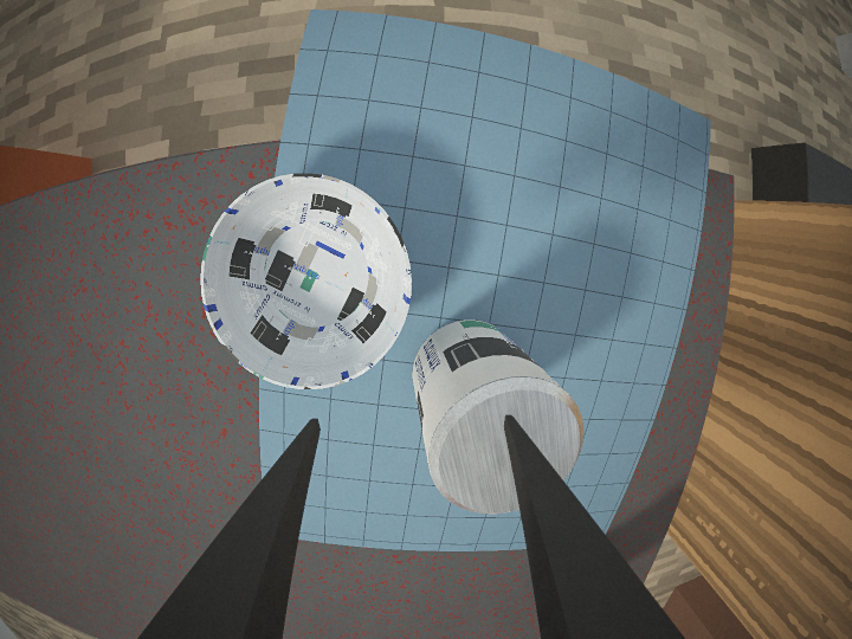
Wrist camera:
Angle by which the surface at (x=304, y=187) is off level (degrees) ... 68 deg
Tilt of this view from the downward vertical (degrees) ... 15 deg
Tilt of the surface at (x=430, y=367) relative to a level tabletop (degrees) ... 90 deg
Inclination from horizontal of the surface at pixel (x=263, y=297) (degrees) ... 52 deg
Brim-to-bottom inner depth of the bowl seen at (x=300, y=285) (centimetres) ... 5 centimetres
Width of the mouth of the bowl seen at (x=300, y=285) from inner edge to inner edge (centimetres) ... 11 centimetres
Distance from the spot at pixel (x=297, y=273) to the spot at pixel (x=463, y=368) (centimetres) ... 12 centimetres
